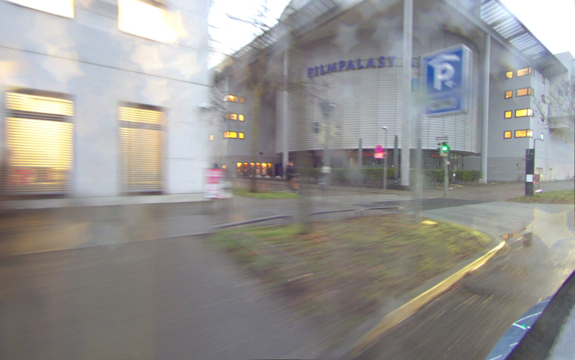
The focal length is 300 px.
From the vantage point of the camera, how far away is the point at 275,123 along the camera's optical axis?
45.2 metres

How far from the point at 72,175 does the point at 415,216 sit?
997cm

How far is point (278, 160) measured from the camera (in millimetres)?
55018

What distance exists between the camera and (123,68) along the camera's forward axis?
188 cm

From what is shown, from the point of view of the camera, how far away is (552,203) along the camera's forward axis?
1441 centimetres

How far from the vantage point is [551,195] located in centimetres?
1667

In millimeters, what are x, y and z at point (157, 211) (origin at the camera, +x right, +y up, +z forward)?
(-3594, -964, 8484)

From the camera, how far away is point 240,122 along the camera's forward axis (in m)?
50.2

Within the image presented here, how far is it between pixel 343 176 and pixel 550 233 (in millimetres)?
20433

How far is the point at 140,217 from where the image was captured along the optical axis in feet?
24.5

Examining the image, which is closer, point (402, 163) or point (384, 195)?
point (384, 195)

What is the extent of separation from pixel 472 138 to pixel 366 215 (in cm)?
3371

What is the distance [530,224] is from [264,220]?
820cm

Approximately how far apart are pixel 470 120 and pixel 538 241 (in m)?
32.2

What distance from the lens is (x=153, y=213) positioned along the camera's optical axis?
8097 millimetres

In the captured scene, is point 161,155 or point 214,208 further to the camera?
point 161,155

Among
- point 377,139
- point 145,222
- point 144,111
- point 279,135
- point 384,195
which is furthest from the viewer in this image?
point 279,135

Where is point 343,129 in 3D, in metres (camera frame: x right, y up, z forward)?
(6.64, 5.06, 33.20)

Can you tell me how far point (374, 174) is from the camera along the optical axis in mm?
25208

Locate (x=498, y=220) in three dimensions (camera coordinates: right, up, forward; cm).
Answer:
(677, -132, 937)

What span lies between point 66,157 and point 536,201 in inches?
804

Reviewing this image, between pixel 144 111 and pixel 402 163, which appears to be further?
pixel 402 163

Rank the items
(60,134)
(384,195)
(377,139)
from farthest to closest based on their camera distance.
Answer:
(377,139) > (384,195) > (60,134)
